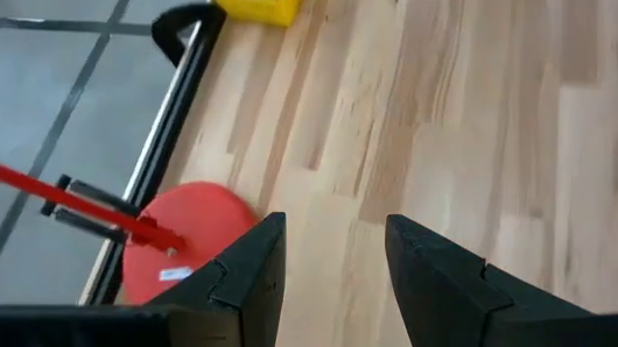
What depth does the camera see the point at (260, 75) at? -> 47.0 centimeters
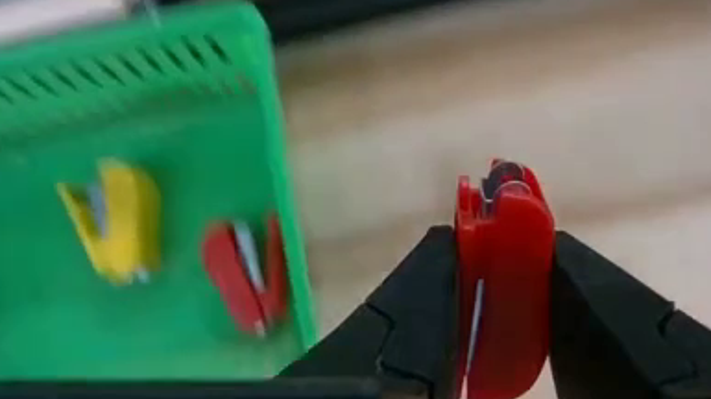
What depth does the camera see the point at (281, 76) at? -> 23.4 centimeters
